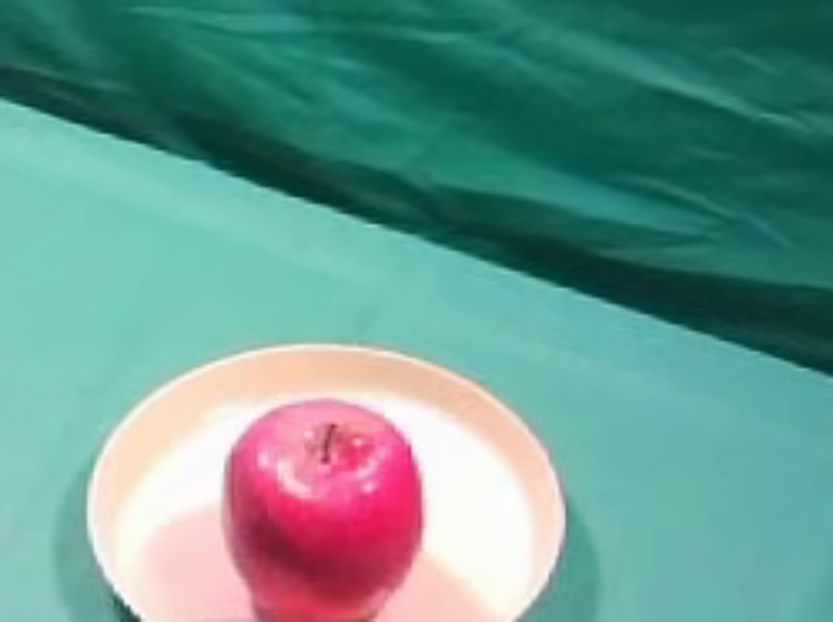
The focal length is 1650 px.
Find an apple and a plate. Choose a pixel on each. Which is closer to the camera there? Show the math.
Apple: pixel (326, 503), depth ≈ 57.8 cm
Plate: pixel (496, 513), depth ≈ 66.3 cm
Depths: 57.8 < 66.3
Answer: apple
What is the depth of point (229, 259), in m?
0.81
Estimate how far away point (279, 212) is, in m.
0.84
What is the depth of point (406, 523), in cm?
59.7
